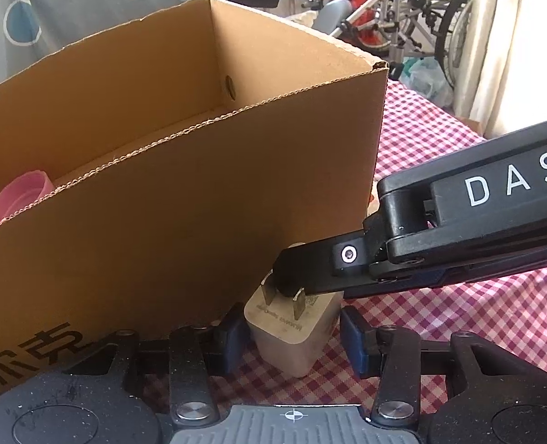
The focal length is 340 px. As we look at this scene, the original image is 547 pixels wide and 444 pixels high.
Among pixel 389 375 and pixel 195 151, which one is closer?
pixel 389 375

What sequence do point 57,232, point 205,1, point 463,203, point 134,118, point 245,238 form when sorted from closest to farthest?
point 463,203 < point 57,232 < point 245,238 < point 205,1 < point 134,118

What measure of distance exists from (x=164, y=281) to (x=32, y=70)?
0.225 meters

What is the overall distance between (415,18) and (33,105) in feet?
3.711

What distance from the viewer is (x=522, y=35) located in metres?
0.677

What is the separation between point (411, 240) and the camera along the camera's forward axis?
0.067m

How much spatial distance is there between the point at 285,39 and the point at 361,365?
0.531 ft

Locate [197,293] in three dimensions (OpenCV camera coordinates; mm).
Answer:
(-34, 31, 147)

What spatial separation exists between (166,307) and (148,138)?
20.1cm

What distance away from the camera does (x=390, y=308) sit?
168mm

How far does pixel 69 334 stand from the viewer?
0.400ft

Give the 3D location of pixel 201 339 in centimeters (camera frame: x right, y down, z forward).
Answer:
(-2.3, 3.6, 9.9)

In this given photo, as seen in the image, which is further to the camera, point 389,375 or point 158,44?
point 158,44

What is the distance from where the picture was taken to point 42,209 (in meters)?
0.082

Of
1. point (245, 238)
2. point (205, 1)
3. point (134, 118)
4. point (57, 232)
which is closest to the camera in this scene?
point (57, 232)

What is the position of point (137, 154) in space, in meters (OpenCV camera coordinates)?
(-0.038, -0.019, 0.088)

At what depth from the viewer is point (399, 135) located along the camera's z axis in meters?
0.267

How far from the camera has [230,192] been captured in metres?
0.117

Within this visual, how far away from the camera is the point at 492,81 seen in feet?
2.746

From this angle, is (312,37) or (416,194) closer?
(416,194)

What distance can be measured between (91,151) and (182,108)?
0.310ft

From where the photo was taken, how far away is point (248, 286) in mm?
164

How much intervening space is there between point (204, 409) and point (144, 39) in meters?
0.275
